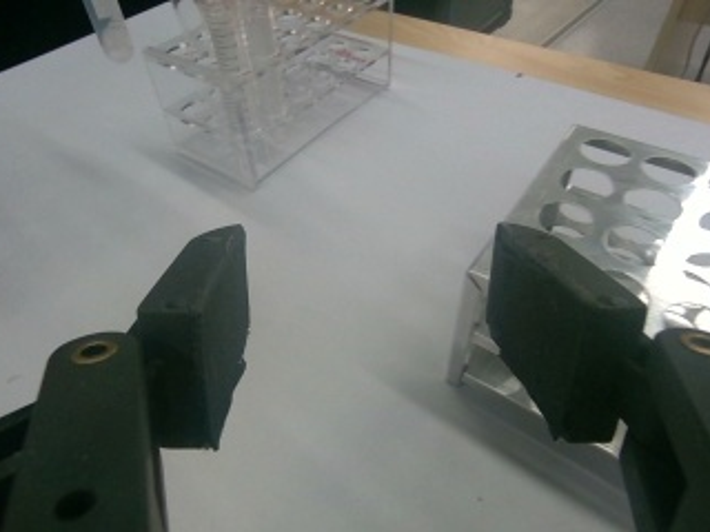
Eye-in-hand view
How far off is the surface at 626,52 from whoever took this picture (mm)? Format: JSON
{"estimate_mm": 1866}
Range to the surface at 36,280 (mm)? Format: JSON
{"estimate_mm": 259}
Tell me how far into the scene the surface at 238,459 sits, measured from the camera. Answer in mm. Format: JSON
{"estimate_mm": 190}
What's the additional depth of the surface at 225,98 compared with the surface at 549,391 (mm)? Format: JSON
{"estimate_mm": 182}
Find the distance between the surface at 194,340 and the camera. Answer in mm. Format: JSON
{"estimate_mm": 73}
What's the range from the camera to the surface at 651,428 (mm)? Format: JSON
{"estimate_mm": 72}
